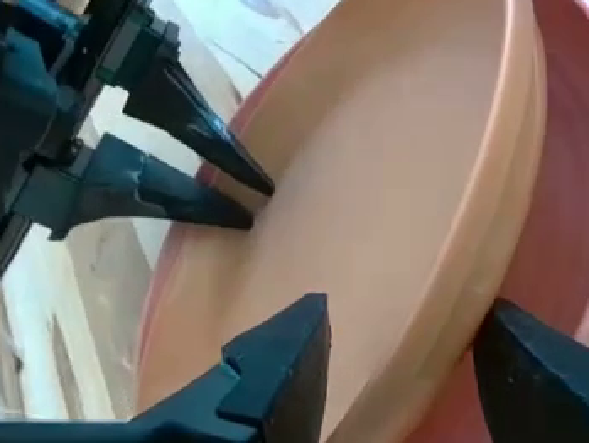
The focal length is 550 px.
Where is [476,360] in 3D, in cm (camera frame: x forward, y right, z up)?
(9.5, 3.3, -2.5)

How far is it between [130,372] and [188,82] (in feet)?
0.453

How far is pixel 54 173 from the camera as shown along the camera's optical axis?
7.88 inches

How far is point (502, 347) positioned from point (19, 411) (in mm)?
281

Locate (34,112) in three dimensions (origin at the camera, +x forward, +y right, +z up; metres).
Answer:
(0.160, -0.073, 0.031)

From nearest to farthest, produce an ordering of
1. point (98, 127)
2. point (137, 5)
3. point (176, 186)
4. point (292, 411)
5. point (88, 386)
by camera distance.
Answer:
point (292, 411)
point (137, 5)
point (176, 186)
point (88, 386)
point (98, 127)

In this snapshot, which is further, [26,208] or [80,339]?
[80,339]

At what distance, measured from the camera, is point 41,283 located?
0.323 m

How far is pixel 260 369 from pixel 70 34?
0.507ft

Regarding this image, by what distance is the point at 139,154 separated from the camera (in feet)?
0.735

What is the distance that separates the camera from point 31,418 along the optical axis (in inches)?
11.15

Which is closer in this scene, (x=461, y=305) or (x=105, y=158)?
(x=461, y=305)

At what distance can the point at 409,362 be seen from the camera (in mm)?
88

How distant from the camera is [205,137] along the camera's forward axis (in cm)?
21.5

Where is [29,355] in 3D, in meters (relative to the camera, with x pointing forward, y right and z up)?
(0.304, -0.142, -0.073)

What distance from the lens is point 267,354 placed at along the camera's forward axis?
0.078 metres

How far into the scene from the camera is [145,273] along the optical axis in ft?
0.927

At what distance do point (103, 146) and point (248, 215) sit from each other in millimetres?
63

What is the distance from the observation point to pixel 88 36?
0.192 meters

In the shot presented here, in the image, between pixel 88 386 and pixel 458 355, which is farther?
pixel 88 386

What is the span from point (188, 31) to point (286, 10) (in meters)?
0.075

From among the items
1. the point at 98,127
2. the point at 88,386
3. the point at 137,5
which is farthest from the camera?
the point at 98,127
